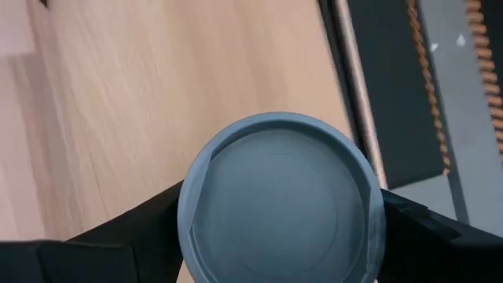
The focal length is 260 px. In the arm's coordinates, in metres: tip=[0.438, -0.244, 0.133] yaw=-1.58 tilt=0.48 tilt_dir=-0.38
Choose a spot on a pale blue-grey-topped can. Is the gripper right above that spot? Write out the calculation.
Pale blue-grey-topped can: pixel (279, 197)
Where the gripper would land: (274, 185)
Offset right in the picture ≈ -0.004 m
Offset up in the picture ≈ -0.002 m
Picture right, in the arm's axes = (cos(yaw), sin(yaw)) = (cos(-1.58), sin(-1.58)) = (-0.009, -1.000)
Picture up, in the arm's axes = (-sin(yaw), cos(yaw)) = (1.000, -0.009)
Move = offset right · picture right + offset up · picture up = -0.004 · (-0.009, -1.000) + (-0.002) · (1.000, -0.009) = (-0.002, 0.004) m
Target = tip + move = (0.438, -0.244) + (-0.002, 0.004) = (0.436, -0.240) m
Length of the move = √((-0.002)² + 0.004²) = 0.004 m
Lined up (within 0.02 m)? 0.004 < 0.02, so yes
